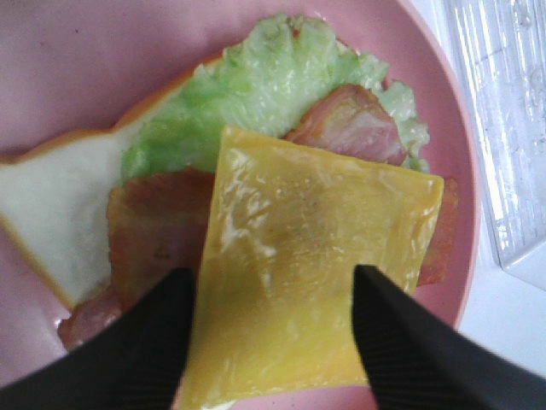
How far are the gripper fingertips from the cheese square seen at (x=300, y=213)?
1.0 in.
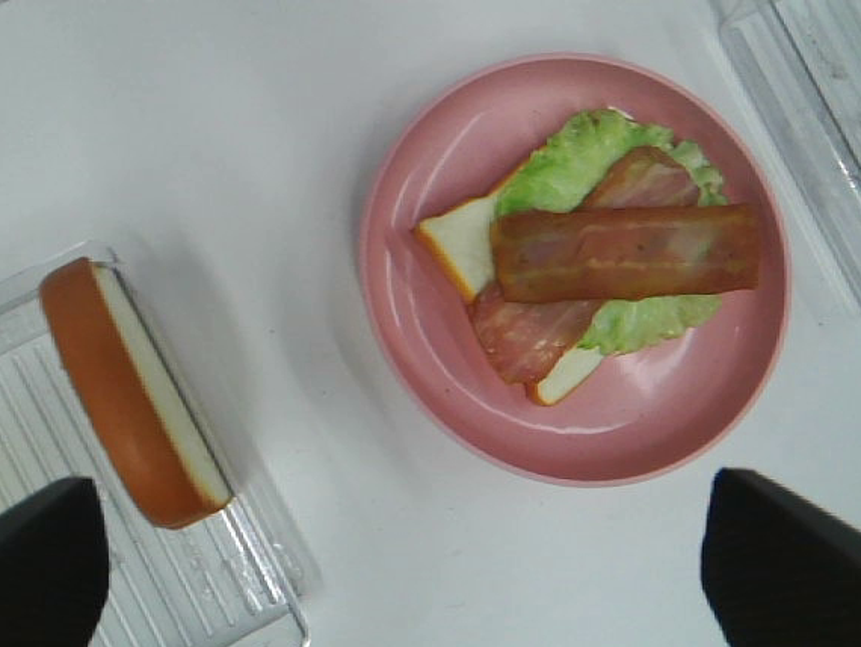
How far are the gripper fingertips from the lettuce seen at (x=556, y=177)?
10.6 in.
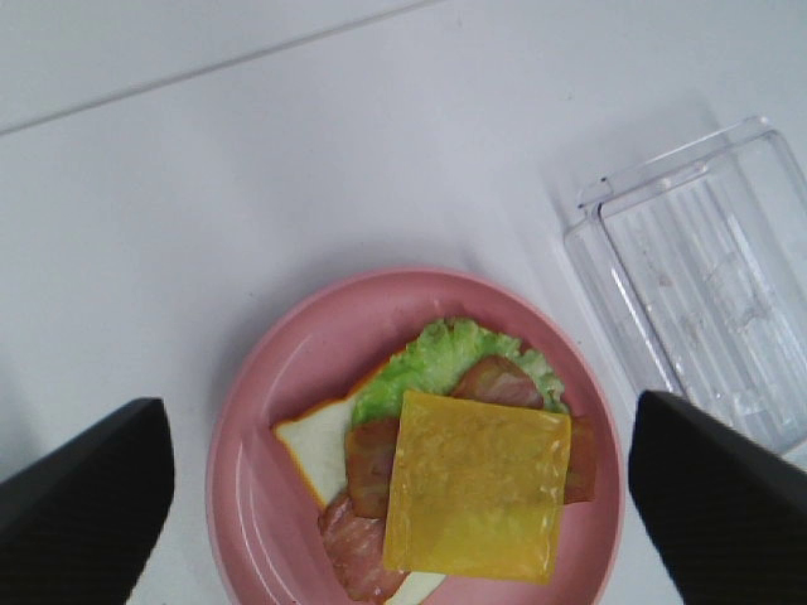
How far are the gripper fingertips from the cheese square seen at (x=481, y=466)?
7.8 in.
